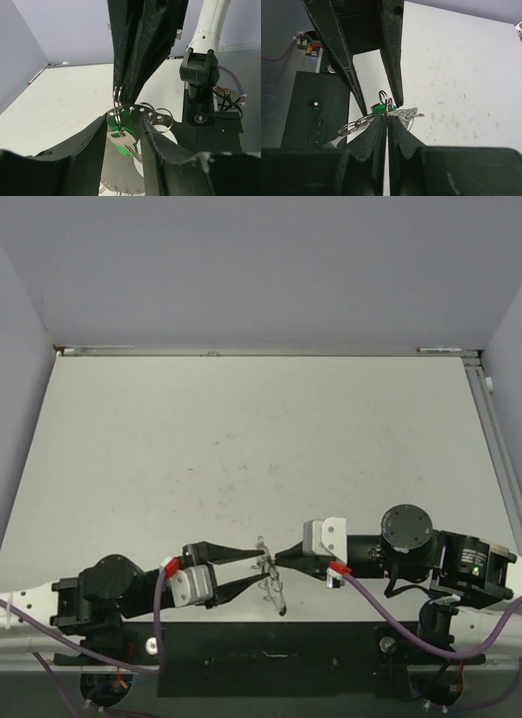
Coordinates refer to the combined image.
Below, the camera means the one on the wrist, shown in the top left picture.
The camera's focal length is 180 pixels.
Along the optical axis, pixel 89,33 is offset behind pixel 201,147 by 40.0 centimetres.
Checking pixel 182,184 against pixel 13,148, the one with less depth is pixel 182,184.
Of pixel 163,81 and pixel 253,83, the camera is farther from pixel 163,81.
